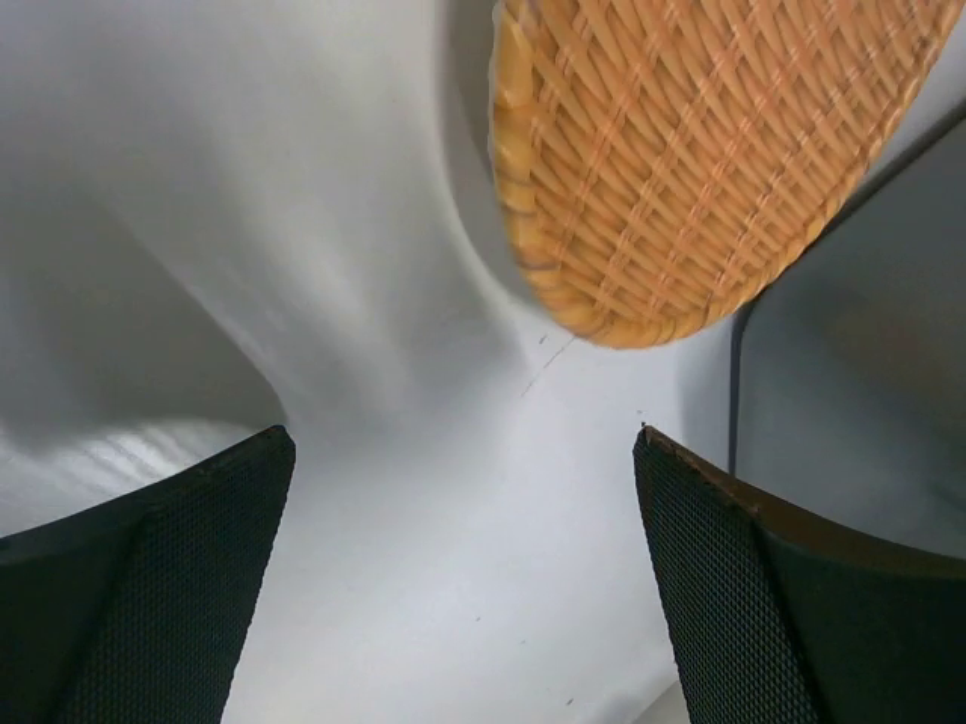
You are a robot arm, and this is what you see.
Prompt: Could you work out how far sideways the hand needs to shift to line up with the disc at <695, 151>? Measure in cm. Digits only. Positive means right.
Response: 6.5

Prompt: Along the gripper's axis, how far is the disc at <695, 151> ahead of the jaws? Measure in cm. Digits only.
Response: 7.1

